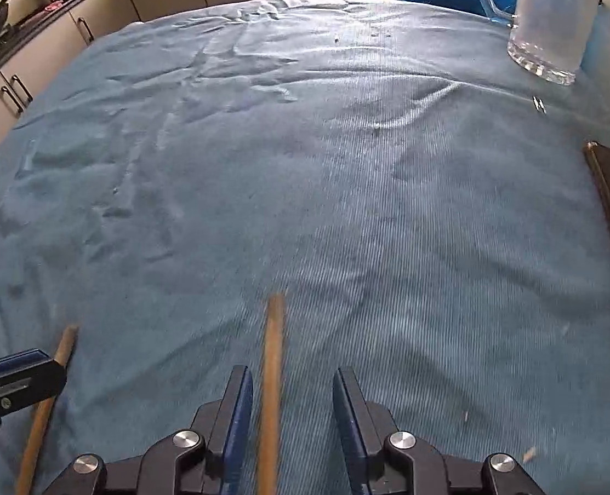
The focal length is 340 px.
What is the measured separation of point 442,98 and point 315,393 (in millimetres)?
209

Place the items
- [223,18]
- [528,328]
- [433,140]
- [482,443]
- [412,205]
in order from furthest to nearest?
[223,18] > [433,140] > [412,205] > [528,328] > [482,443]

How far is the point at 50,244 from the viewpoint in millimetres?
182

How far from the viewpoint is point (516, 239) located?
0.151 m

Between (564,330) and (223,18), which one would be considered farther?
(223,18)

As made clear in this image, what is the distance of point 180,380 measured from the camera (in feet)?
0.430

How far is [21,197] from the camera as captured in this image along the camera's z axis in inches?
8.52

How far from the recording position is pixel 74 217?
0.626 ft

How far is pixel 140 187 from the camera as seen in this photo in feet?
0.637

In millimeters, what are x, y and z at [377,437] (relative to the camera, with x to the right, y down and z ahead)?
(20, 50, 77)

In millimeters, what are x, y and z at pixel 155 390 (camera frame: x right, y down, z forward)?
(-66, 62, 129)

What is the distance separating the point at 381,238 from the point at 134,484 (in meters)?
0.140

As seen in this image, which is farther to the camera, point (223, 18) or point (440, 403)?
point (223, 18)

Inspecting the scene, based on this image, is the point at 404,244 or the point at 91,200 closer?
the point at 404,244

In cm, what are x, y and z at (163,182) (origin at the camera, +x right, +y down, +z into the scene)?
(-8.7, -4.2, 19.3)

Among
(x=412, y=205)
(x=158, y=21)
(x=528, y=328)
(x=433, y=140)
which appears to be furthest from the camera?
(x=158, y=21)

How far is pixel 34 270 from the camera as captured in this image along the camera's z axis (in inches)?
6.81

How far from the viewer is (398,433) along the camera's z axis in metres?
0.077

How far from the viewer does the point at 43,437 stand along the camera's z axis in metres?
0.116

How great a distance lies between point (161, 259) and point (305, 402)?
0.102 metres

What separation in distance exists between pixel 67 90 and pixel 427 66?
1.332ft

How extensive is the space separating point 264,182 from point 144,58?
0.891 ft
